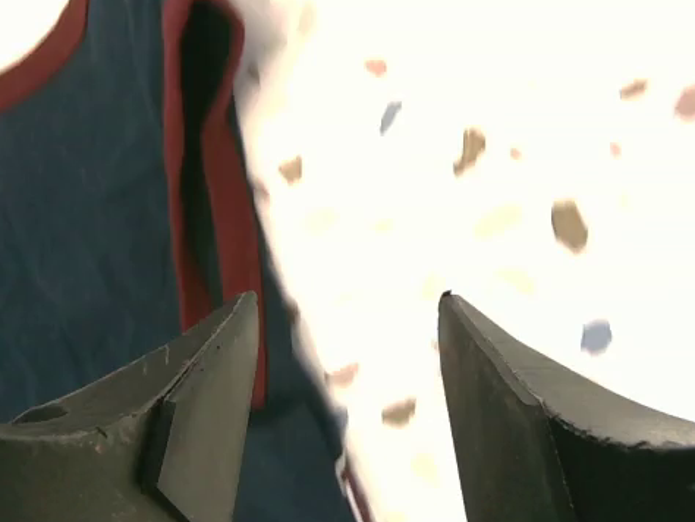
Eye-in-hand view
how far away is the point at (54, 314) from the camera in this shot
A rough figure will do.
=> 30 centimeters
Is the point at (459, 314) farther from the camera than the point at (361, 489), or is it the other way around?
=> The point at (361, 489)
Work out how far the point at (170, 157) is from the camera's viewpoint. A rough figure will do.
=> 23 centimeters
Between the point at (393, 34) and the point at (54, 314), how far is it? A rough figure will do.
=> 22 centimeters
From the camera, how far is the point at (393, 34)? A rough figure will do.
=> 22 centimeters
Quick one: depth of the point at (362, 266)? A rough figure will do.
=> 24 centimeters
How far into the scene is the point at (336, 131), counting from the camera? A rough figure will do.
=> 23 centimeters
